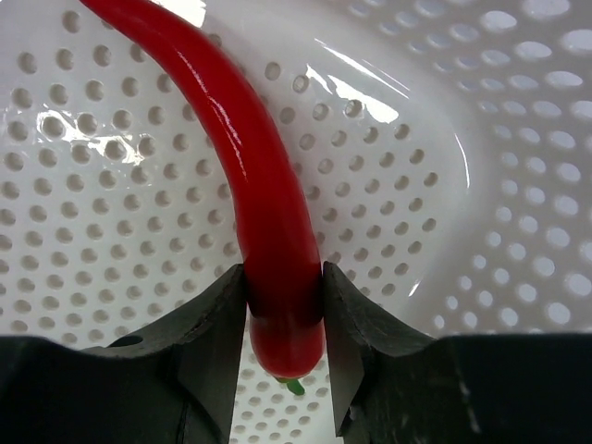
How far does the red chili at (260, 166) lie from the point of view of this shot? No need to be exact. 0.12m
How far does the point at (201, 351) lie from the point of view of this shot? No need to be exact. 0.08m
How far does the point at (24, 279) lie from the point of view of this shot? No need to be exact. 0.15m
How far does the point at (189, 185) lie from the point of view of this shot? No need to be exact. 0.14m
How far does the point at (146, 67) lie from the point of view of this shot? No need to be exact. 0.12m
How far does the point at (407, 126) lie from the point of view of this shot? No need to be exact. 0.14m
